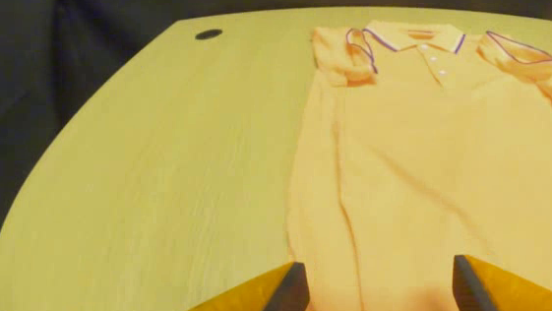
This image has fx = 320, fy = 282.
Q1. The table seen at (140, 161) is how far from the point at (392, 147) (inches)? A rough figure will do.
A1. 11 in

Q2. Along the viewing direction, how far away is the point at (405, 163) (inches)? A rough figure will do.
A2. 10 in

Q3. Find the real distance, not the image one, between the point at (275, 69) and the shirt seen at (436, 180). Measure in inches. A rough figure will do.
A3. 12 in

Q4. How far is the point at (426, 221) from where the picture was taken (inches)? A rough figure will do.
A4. 8 in

